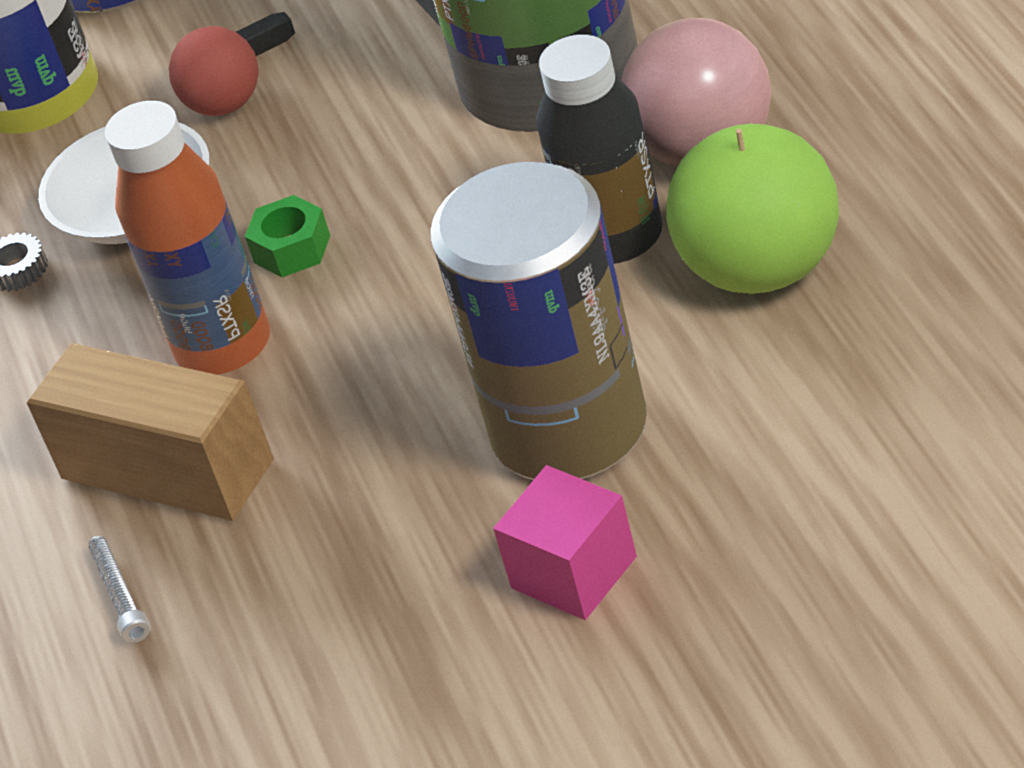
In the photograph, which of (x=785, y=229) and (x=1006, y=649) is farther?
(x=785, y=229)

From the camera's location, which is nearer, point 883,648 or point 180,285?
point 883,648

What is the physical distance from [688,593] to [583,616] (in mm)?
42

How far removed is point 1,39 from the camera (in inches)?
51.18

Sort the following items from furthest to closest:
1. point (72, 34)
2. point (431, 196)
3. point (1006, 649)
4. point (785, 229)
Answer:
point (72, 34) → point (431, 196) → point (785, 229) → point (1006, 649)

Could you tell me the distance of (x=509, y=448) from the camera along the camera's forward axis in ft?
3.609

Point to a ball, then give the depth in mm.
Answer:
(695, 84), 1177 mm

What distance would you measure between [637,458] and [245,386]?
6.40 inches

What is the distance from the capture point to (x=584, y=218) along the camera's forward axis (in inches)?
40.68

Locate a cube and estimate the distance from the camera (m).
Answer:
(565, 542), 1.037 m

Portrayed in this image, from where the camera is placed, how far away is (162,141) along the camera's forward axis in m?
1.113

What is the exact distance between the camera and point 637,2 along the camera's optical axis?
51.93 inches

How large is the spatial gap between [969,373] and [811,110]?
185mm

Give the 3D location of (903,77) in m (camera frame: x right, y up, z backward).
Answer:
(0.178, 0.139, -1.243)

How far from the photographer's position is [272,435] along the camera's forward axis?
1.160 meters

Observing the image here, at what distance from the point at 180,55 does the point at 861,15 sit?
1.056 feet

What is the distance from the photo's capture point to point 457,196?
41.58 inches

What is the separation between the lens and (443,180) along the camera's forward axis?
125.4 centimetres

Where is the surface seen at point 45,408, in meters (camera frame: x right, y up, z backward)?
(-0.193, -0.010, -1.127)
